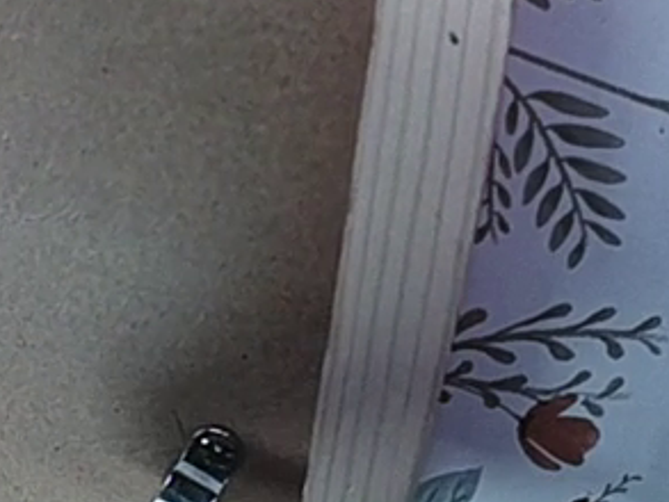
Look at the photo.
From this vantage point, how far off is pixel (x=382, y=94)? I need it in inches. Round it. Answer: It's roughly 4 inches from the lens.
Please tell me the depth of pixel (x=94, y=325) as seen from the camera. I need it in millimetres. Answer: Depth: 115 millimetres.
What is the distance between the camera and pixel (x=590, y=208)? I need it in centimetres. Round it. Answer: 10 centimetres from the camera.
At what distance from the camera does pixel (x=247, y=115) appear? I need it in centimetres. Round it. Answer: Somewhere near 10 centimetres.
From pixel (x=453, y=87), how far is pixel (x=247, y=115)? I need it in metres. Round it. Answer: It's about 0.03 metres.
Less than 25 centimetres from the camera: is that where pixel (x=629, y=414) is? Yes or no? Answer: Yes
